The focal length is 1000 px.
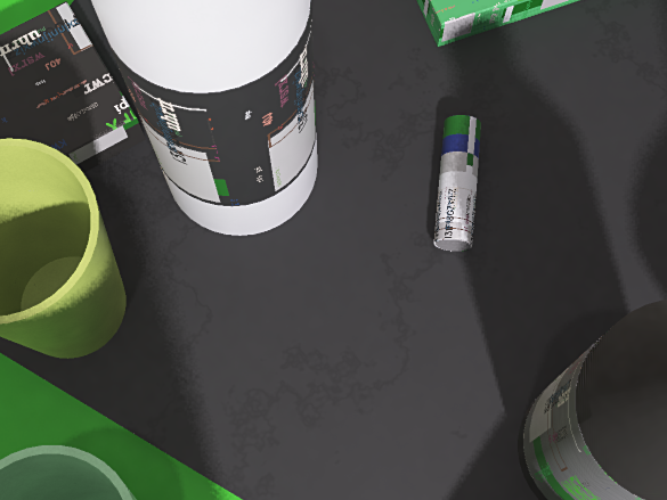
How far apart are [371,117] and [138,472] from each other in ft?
0.680

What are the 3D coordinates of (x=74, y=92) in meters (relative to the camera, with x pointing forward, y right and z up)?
(0.484, -0.126, 0.077)

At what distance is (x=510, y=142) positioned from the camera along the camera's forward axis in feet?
1.654

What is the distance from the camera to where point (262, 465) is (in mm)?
454

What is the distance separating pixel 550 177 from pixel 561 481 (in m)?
0.165

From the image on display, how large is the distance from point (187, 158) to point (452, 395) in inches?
6.51

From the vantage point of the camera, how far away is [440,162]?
1.643 ft

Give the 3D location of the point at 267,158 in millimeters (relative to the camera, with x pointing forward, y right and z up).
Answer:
(412, -27, 38)

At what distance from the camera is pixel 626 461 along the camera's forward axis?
0.318 m

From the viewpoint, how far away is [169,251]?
1.595ft

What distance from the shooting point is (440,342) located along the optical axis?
472 millimetres

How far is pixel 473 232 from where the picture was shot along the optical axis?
489 mm

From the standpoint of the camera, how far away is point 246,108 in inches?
14.34

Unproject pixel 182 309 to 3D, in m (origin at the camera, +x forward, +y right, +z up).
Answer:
(0.477, -0.072, -0.028)

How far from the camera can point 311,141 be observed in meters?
0.448
